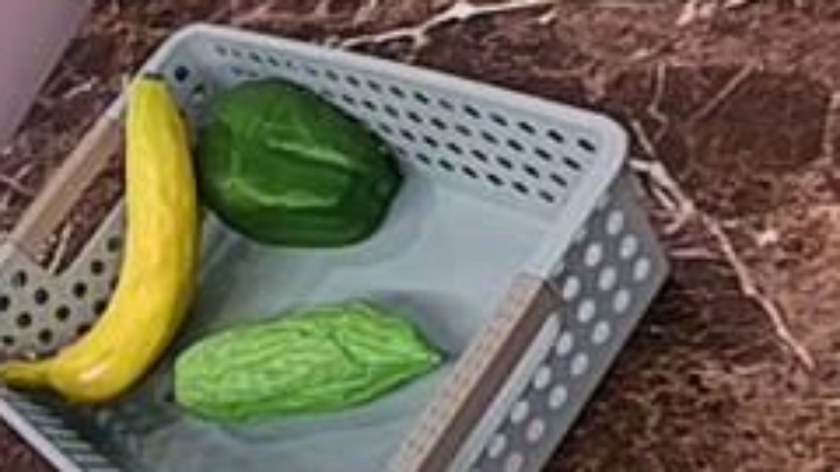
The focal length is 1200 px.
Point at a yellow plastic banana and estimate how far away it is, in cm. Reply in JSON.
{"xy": [134, 330], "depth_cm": 53.7}
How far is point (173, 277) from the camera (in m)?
0.53
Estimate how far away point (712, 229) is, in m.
0.46
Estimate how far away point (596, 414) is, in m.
0.45
